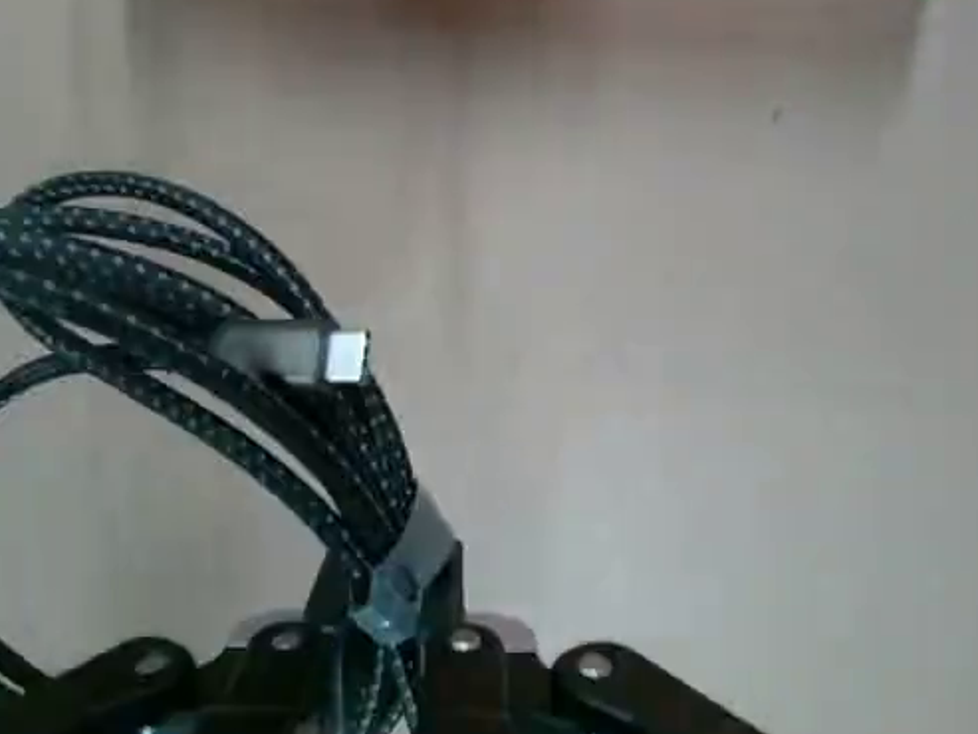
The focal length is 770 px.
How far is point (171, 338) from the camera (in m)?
0.134
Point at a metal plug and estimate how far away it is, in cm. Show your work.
Position in the image: (318, 352)
Endpoints: (213, 354), (366, 354)
Apparent size = 366 − 213 = 153 px
Actual size ≈ 2.7 cm
Depth = focal length × actual size ÷ apparent size = 770 × 2.7 ÷ 153 = 13.6 cm
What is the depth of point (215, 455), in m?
0.382
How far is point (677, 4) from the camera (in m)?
0.313
